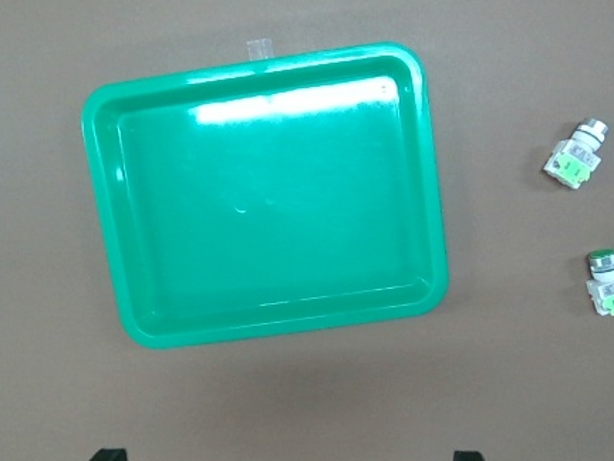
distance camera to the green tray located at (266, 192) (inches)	22.2
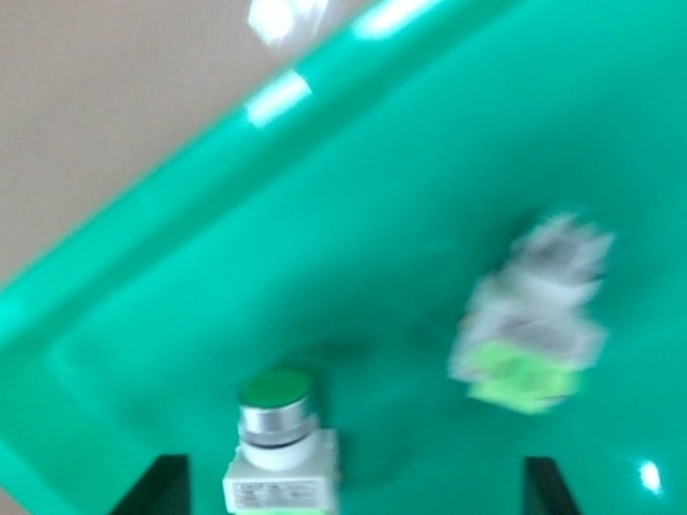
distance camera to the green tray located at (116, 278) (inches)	8.7
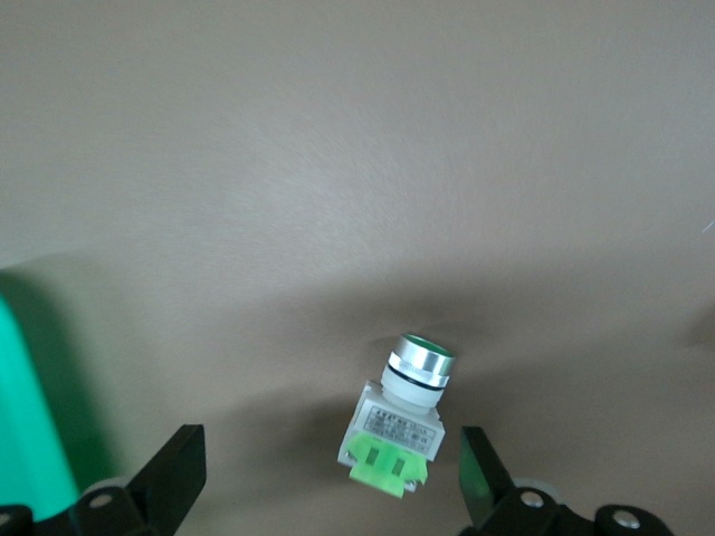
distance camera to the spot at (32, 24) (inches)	7.7
